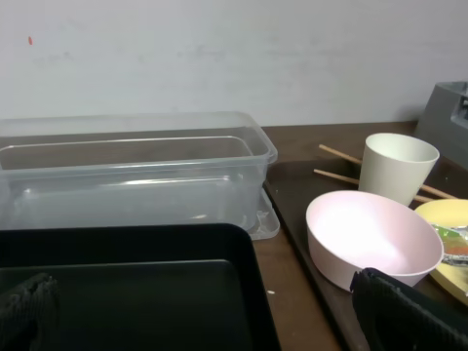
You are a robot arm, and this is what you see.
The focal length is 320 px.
Prompt: you're the gripper. is the yellow plate at x=445, y=213 less than 300 millimeters from your fingertips?
Response: nope

Prompt: you're the gripper. is the black tray at x=163, y=292 less than 490 millimeters from your fingertips?
Response: yep

Prompt: you're the gripper. is the brown serving tray at x=294, y=185 less than 300 millimeters from your fingertips?
Response: nope

